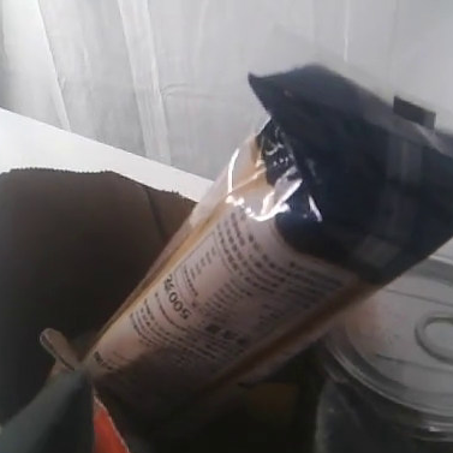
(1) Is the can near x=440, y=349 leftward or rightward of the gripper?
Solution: right
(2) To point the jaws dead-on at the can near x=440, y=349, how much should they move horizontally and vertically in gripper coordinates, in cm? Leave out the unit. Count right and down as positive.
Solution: [7.9, 2.5]
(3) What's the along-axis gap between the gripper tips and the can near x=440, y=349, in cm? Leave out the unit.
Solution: 7.5
